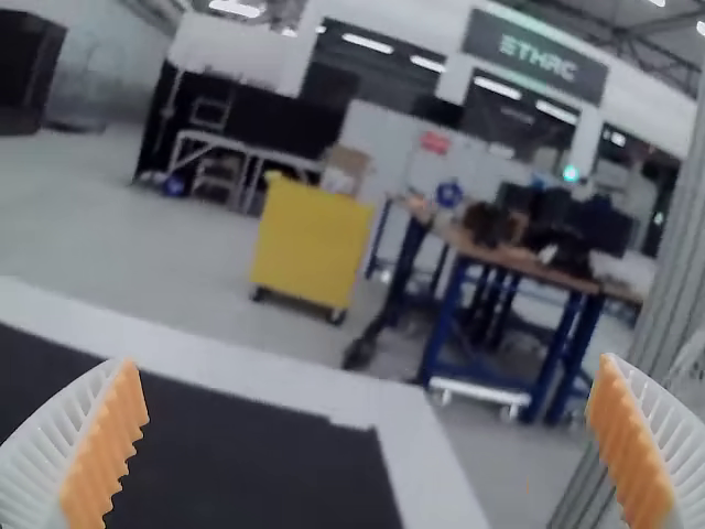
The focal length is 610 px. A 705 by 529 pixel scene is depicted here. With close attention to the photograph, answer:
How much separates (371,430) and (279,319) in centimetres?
316.6

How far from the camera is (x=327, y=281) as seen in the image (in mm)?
4256

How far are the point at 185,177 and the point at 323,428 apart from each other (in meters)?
6.638

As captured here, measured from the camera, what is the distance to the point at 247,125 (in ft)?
22.491

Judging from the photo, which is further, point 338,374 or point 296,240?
point 296,240

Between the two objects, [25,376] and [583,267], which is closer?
[25,376]

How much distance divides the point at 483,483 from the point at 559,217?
166.3 cm

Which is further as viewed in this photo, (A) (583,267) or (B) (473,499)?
(A) (583,267)

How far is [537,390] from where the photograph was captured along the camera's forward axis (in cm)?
378.3

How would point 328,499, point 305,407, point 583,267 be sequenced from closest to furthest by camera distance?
point 328,499 < point 305,407 < point 583,267

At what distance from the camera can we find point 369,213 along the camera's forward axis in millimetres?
4120

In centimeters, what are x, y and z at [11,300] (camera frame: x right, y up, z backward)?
(-67.9, -4.4, -99.4)

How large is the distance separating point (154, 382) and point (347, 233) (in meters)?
3.300

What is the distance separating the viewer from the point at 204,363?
41.36 inches

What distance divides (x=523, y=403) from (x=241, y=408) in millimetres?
3131

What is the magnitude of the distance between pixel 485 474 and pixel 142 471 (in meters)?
2.477

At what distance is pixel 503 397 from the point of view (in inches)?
147.07

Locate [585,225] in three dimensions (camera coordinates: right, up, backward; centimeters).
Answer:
(139.2, 32.4, -353.2)

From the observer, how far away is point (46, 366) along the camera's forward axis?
0.808m

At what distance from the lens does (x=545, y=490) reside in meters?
2.773

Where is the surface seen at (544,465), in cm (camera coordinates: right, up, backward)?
(101.9, -104.3, -308.6)

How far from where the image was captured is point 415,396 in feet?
4.005

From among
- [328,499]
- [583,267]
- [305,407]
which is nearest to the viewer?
[328,499]
